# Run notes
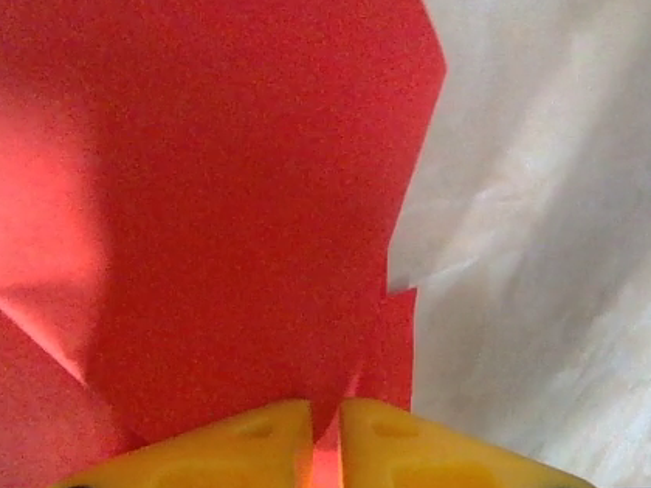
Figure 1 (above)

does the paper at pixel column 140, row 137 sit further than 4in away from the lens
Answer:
no
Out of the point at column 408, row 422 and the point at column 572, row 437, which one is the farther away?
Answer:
the point at column 572, row 437
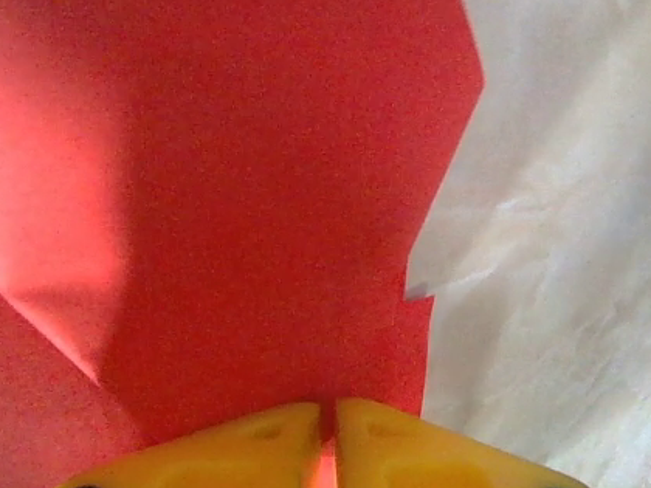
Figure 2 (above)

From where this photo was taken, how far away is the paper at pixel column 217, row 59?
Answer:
about 2.4in
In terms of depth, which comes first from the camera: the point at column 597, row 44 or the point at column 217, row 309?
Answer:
the point at column 217, row 309
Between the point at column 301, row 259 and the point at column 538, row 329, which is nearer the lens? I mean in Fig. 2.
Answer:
the point at column 301, row 259
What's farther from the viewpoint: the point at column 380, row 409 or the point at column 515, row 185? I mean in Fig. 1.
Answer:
the point at column 515, row 185
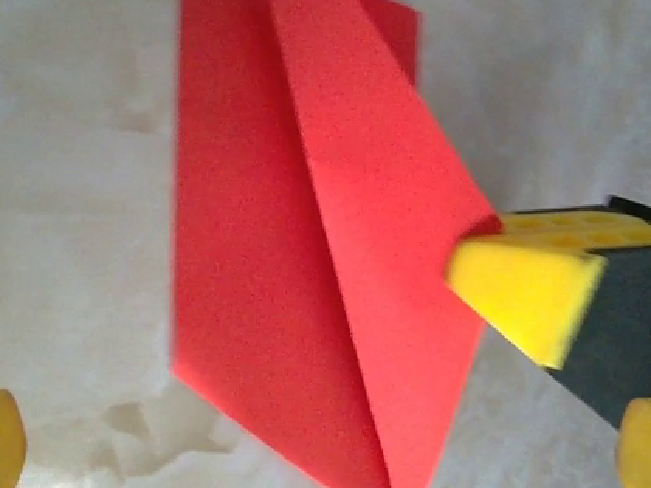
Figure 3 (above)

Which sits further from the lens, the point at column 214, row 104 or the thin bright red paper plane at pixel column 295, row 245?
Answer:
the thin bright red paper plane at pixel column 295, row 245
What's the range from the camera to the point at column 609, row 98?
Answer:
about 14.2in
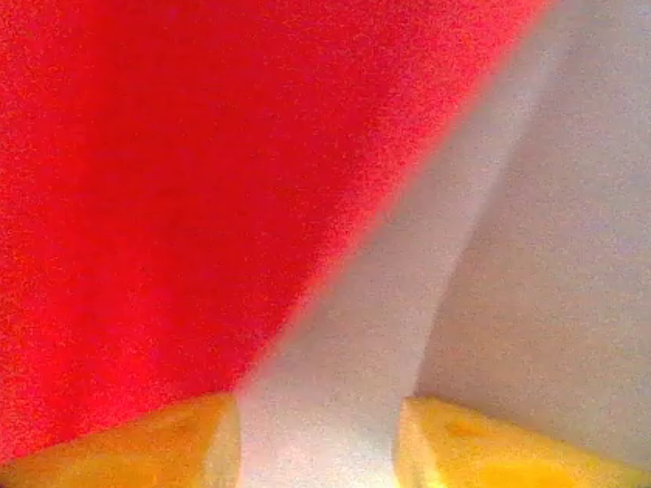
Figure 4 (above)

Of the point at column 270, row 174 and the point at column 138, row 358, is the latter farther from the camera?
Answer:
yes
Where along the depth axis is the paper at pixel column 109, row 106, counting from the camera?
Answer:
about 4.4in
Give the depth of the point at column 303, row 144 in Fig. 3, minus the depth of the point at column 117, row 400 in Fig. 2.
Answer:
3.9in
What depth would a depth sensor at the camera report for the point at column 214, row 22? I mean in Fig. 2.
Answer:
about 2.3in
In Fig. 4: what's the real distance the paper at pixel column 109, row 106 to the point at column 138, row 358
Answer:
about 2.0in
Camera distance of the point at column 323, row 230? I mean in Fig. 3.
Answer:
about 7.2in
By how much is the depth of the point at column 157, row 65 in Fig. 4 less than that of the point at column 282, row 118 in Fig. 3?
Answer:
2.3in
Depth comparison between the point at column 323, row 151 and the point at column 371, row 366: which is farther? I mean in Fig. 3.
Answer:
the point at column 371, row 366
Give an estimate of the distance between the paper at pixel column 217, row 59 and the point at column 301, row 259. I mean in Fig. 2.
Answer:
about 1.1in
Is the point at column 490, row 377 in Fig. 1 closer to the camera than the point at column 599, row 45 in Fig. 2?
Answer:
no
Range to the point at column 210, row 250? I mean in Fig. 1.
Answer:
about 2.9in
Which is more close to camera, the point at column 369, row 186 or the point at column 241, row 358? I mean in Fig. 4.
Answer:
the point at column 369, row 186
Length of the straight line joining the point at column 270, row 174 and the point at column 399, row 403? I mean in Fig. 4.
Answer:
about 1.6in
